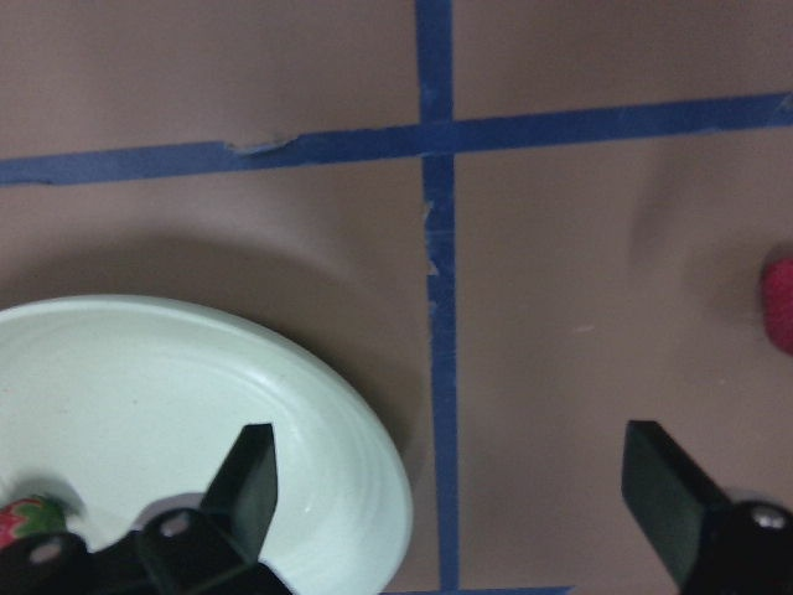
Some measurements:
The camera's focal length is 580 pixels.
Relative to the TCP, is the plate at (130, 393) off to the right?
no
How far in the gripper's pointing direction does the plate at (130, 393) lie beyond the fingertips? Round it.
approx. 5 cm
